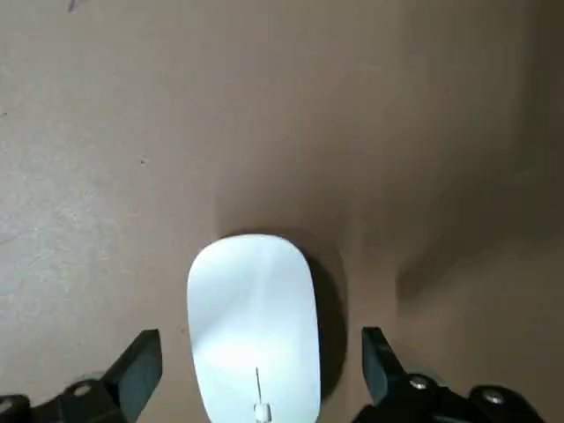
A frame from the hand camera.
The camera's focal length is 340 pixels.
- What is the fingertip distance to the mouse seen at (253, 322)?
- 0.3 in
